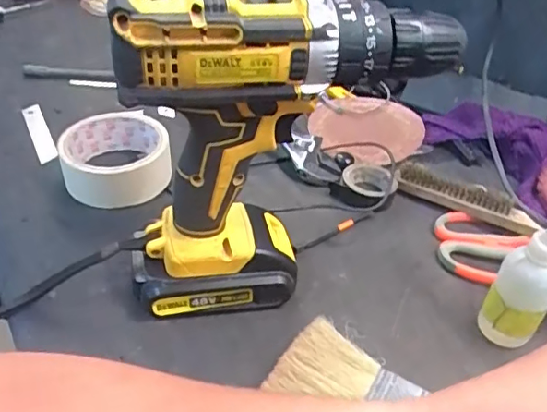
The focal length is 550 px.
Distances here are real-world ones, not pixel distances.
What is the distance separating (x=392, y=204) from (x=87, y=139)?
11.09 inches

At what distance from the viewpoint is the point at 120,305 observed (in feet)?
1.236

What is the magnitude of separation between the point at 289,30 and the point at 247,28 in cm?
2.3

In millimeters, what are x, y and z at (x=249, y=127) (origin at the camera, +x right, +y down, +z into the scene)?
(-14, -45, 318)

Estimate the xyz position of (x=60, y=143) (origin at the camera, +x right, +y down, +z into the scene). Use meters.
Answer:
(-0.182, -0.053, 0.469)

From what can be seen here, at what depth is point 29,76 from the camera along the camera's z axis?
63.2 centimetres

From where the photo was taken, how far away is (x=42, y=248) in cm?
39.7

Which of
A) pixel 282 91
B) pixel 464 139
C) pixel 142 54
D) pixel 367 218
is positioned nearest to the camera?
pixel 142 54

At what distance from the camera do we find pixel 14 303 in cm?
37.6

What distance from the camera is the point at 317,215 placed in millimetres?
450

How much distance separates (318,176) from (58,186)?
0.228 meters

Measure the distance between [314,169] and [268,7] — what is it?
0.802 ft

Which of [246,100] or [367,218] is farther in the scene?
[367,218]

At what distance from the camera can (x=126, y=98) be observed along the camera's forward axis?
0.284 meters

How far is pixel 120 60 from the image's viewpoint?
0.268m

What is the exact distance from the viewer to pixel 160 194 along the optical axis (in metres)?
0.459

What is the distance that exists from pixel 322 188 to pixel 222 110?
0.220 meters

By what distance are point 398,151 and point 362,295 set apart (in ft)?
0.601

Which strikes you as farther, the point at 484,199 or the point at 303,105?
the point at 484,199

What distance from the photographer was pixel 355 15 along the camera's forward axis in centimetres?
29.3

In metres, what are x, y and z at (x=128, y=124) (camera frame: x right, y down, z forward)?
(-0.131, -0.074, 0.496)

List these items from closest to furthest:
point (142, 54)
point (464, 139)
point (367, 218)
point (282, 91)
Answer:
point (142, 54), point (282, 91), point (367, 218), point (464, 139)

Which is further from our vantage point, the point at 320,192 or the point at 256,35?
the point at 320,192
